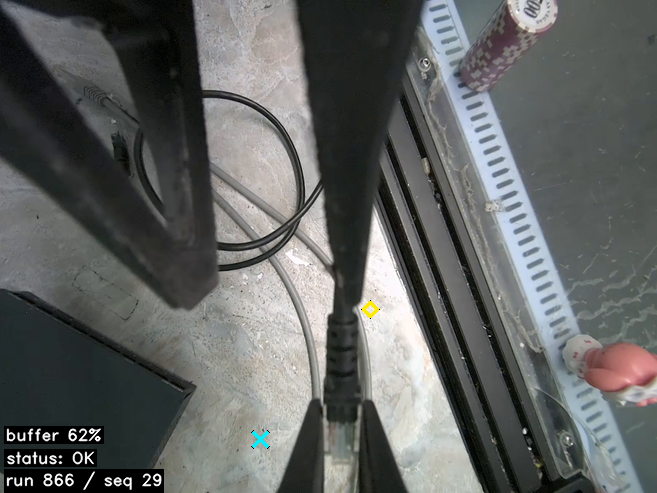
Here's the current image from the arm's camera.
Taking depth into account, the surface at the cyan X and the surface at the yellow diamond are 14 cm apart.
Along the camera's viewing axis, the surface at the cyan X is 23 cm out.
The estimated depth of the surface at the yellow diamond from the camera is 25 cm.
